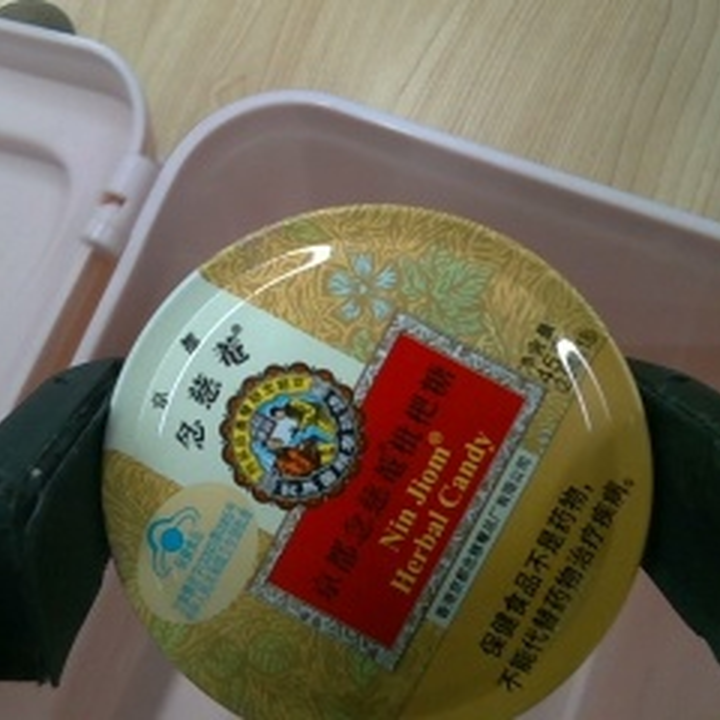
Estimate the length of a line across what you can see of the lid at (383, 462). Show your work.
Actual size ≈ 6.2 cm
Edges: (106, 462), (649, 462)
Apparent size = 649 − 106 = 543 px
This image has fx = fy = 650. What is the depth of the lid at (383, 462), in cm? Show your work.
Depth = focal length × actual size ÷ apparent size = 650 × 6.2 ÷ 543 = 7.4 cm
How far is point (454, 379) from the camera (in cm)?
7.3
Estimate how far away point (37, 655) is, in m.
0.07
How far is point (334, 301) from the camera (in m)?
0.07
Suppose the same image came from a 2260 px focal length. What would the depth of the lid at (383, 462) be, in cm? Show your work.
Depth = focal length × actual size ÷ apparent size = 2260 × 6.2 ÷ 543 = 25.8 cm
